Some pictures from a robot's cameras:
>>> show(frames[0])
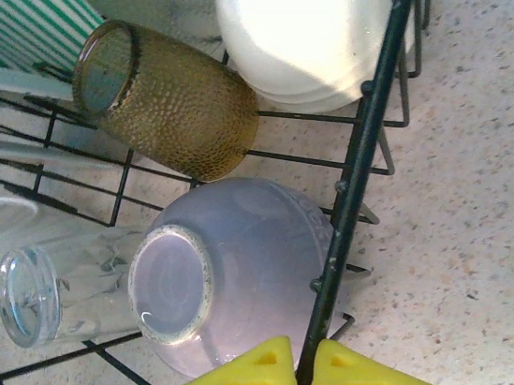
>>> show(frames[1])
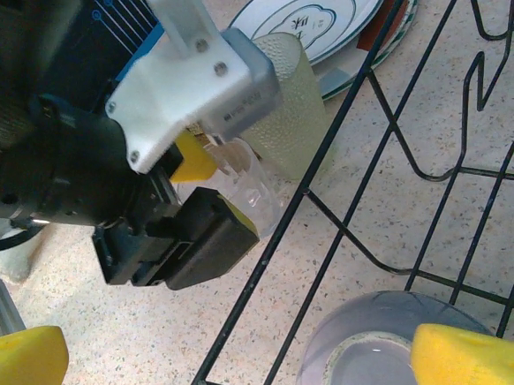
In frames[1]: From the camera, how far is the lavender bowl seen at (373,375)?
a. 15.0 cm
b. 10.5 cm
a

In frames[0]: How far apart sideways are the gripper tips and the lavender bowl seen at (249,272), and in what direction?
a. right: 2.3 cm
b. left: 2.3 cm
b

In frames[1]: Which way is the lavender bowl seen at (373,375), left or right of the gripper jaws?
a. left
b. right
b

